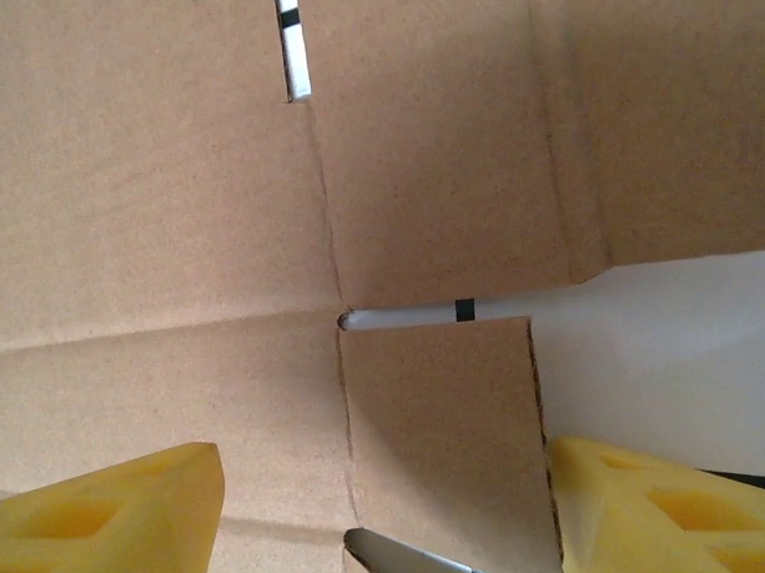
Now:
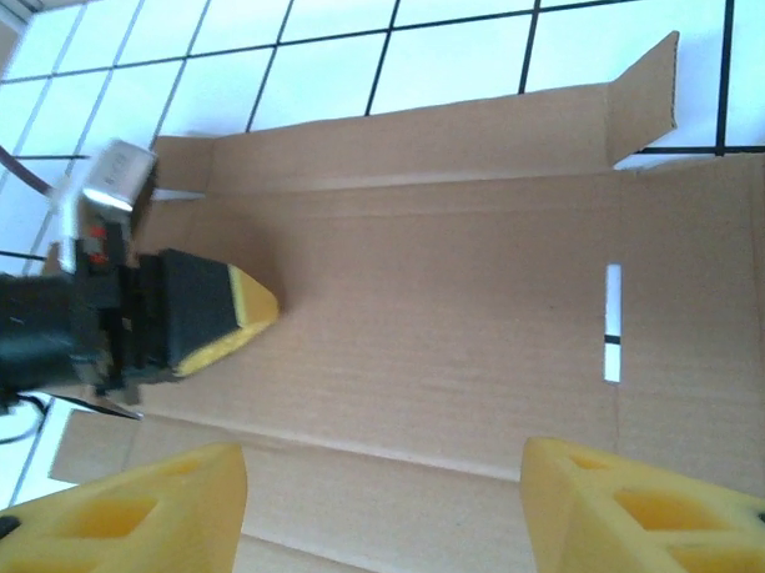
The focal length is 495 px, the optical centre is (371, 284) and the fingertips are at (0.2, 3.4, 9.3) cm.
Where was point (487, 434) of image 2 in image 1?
[161, 263]
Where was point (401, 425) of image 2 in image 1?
[70, 287]
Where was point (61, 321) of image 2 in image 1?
out of view
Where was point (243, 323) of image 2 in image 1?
out of view
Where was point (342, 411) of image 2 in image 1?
[12, 293]
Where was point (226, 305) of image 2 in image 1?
out of view
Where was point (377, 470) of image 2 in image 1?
[63, 362]
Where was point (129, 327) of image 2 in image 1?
out of view
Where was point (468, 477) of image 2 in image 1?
[155, 336]
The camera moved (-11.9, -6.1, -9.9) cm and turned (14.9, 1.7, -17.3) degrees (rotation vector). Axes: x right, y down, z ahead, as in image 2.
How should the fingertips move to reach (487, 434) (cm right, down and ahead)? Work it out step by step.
Same point in image 1: (161, 263)
Lens distortion: small
With the camera's turn undone = (161, 263) rotated by (-14.9, -1.7, 17.3) degrees = (139, 326)
Disparity in x = 139 − 487 = -348 px
Pixels from centre = 139 − 371 = -232 px
Depth = (focal length × move right − pixels from centre × move ahead) / disparity = (495 × (-11.9) − (-232) × (-9.9)) / (-348) = (-5890.5 − 2296.8) / (-348) = -8187.3 / (-348) = 23.5 cm
Right of the camera = (x − centre x) × depth / focal length = (487 − 371) × 23.5 / 495 = 5.5 cm
Down from the camera = (y − centre y) × depth / focal length = (434 − 284) × 23.5 / 495 = 7.1 cm
From the fingertips = (right, down, depth) − fingertips = (5.5, 7.1, 23.5) − (0.2, 3.4, 9.3) = (5.3, 3.7, 14.2) cm
Between the fingers? no
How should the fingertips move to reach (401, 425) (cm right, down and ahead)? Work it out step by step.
Same point in image 1: (70, 287)
Lens distortion: small
With the camera's turn undone = (70, 287) rotated by (-14.9, -1.7, 17.3) degrees = (40, 321)
Disparity in x = 40 − 401 = -361 px
Pixels from centre = 40 − 371 = -331 px
Depth = (focal length × move right − pixels from centre × move ahead) / disparity = (495 × (-11.9) − (-331) × (-9.9)) / (-361) = (-5890.5 − 3276.9) / (-361) = -9167.4 / (-361) = 25.4 cm
Right of the camera = (x − centre x) × depth / focal length = (401 − 371) × 25.4 / 495 = 1.5 cm
Down from the camera = (y − centre y) × depth / focal length = (425 − 284) × 25.4 / 495 = 7.2 cm
From the fingertips = (right, down, depth) − fingertips = (1.5, 7.2, 25.4) − (0.2, 3.4, 9.3) = (1.3, 3.8, 16.1) cm
Between the fingers? no
